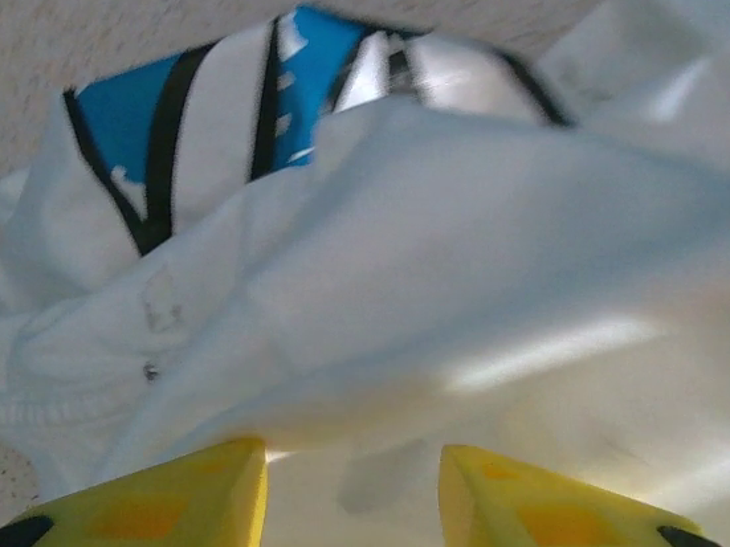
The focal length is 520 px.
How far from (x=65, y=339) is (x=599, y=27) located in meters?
0.289

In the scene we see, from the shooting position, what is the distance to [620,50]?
0.273 m

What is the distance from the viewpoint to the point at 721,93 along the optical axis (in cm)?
24.6

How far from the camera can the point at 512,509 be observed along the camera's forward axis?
0.224ft

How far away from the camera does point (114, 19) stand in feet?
0.886

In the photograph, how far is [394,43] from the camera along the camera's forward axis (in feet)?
0.460

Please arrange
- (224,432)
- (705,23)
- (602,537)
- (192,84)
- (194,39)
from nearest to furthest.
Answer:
(602,537), (224,432), (192,84), (705,23), (194,39)

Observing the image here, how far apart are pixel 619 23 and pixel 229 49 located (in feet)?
0.772

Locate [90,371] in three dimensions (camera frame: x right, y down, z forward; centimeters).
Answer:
(-8.3, 3.0, 15.2)

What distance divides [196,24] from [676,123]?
0.828 feet

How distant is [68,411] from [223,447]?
10.1cm

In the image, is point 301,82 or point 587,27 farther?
point 587,27

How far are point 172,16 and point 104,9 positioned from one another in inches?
1.50

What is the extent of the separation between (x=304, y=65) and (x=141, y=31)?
18.6 cm

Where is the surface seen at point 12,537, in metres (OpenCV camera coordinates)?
(-0.042, 0.031, 0.059)

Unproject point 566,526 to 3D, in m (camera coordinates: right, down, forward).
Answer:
(0.028, 0.035, 0.072)

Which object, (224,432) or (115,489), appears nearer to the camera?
(115,489)

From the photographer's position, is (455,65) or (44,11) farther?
(44,11)

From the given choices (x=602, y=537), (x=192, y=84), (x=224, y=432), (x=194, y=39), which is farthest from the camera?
(x=194, y=39)

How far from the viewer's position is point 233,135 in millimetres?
136

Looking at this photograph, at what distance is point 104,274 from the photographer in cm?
14.8

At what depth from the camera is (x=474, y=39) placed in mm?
273

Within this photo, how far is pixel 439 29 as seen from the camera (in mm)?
273
